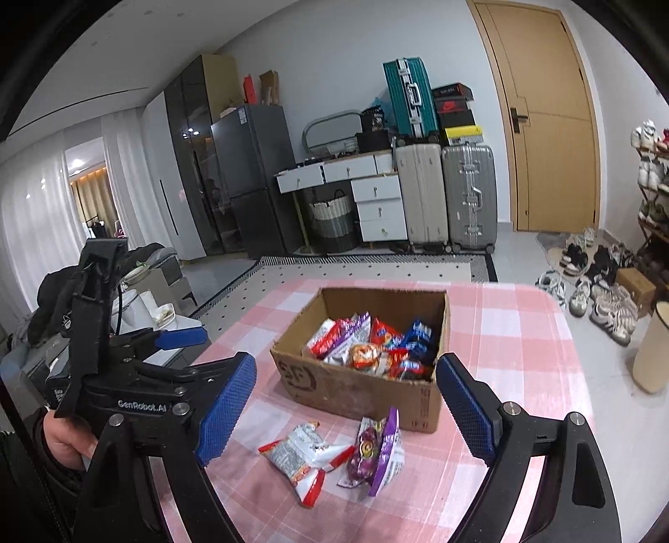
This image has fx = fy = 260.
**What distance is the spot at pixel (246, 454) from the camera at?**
Around 28.6 cm.

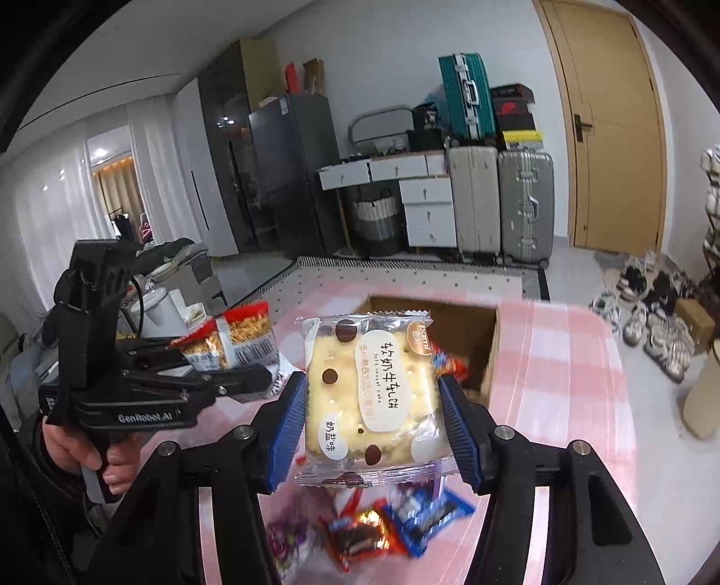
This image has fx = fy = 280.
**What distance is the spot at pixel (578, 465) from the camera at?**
Around 5.1 cm.

